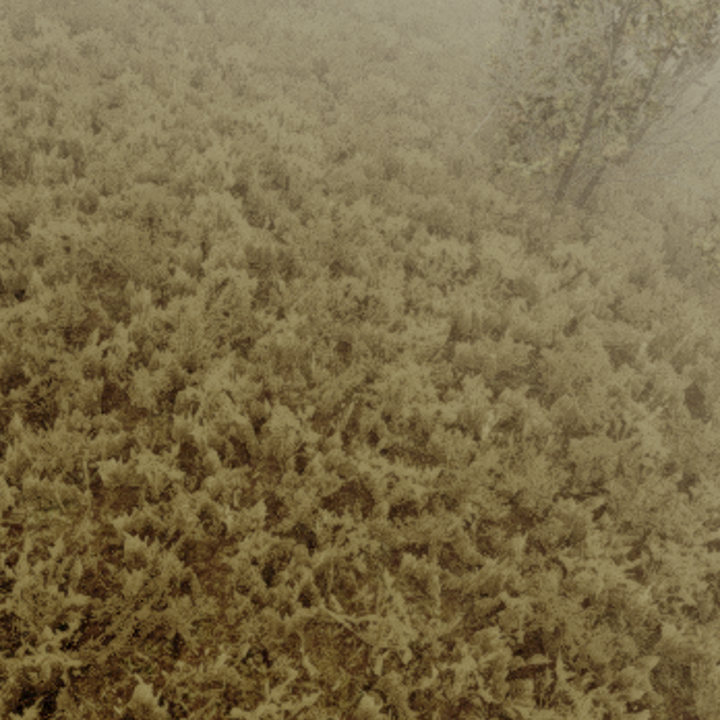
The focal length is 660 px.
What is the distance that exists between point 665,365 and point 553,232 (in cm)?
205

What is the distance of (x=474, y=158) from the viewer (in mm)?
8687

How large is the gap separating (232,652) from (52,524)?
157 cm

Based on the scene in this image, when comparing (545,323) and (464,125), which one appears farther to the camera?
(464,125)

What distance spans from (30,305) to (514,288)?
5.11 metres

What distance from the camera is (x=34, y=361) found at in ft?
18.4

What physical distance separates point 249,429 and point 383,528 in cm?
132

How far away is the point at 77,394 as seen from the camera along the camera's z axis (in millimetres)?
5287

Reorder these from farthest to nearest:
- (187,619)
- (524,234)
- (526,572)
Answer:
(524,234) → (526,572) → (187,619)

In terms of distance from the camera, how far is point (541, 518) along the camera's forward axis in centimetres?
596

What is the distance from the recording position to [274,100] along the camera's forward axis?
8.72 metres

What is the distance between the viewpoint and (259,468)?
18.5 feet

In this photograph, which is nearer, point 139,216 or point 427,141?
point 139,216

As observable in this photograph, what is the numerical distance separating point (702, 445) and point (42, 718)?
18.3 ft

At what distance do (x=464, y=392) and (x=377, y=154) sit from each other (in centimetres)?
351

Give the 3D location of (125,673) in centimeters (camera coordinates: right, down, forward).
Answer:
(-149, 192, 457)

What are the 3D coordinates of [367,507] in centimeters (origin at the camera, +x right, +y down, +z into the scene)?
(6, 114, 565)

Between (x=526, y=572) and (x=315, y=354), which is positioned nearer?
(x=526, y=572)

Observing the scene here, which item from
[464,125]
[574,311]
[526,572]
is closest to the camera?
[526,572]

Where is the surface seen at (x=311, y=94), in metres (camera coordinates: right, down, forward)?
(-0.73, -4.01, 9.41)

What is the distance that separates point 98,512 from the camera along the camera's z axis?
514 cm

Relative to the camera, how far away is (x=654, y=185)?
9.69 meters

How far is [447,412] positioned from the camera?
233 inches
